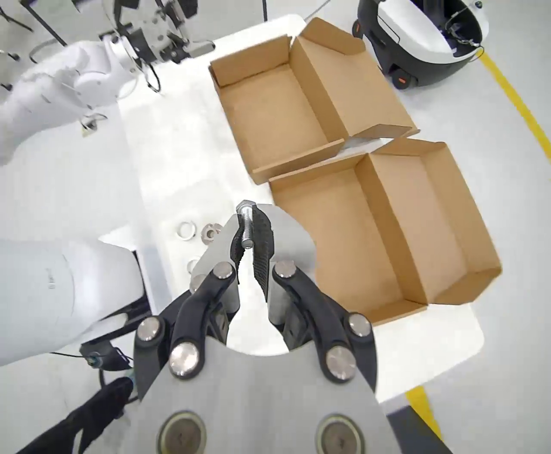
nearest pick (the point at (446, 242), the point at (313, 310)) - The point at (313, 310)
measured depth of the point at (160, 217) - 497 mm
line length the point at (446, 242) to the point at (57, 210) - 1941 mm
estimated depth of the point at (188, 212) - 493 mm
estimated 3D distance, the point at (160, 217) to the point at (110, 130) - 1241 mm
